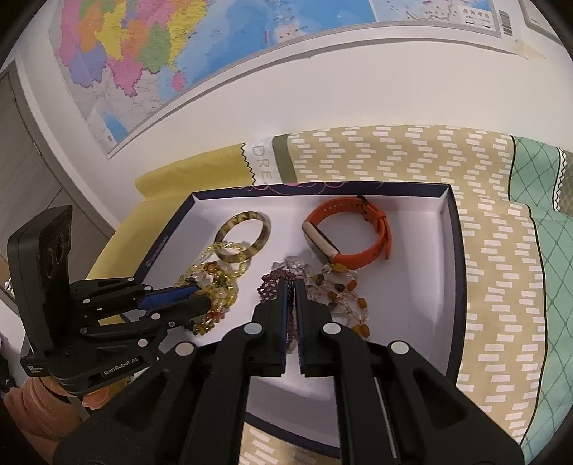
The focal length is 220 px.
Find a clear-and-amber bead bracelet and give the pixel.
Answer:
(343, 304)

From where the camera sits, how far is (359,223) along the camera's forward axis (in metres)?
0.18

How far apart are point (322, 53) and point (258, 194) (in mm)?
169

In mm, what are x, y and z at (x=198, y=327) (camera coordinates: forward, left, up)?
(163, 77, -83)

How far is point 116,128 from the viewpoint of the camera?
0.39 metres

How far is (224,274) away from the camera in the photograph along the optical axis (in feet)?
0.61

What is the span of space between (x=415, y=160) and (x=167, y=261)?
0.31 meters

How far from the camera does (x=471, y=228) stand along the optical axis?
0.13 metres

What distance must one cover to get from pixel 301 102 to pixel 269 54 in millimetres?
71

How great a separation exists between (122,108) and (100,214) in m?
1.09

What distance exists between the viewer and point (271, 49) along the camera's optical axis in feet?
0.59

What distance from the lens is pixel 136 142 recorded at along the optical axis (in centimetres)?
40.3

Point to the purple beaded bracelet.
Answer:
[268,283]

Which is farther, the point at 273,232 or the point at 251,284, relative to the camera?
the point at 273,232

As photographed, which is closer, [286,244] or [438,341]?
[438,341]

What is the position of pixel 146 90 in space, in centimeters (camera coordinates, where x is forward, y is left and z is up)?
(27.0, 25.1, 24.8)

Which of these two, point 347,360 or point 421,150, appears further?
point 421,150

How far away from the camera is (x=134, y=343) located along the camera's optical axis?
100mm

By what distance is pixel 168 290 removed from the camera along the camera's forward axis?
0.532ft
